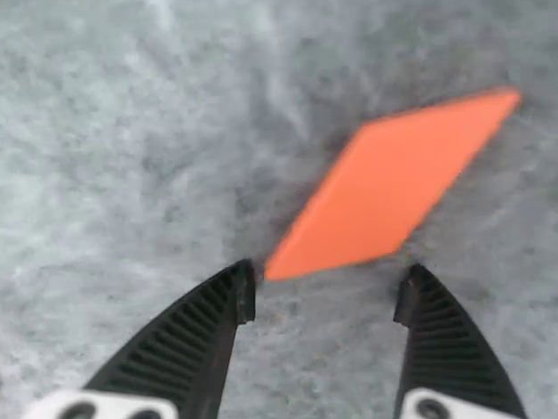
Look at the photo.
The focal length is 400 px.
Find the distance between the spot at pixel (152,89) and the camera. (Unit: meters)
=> about 0.101 m
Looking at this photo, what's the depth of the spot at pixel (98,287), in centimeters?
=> about 12.4 cm
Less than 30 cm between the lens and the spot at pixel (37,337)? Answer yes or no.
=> yes
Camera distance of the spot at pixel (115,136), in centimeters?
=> about 10.6 cm
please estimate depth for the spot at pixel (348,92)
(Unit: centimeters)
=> about 9.9 cm
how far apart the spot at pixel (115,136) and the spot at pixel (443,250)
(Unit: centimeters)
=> about 9.5 cm
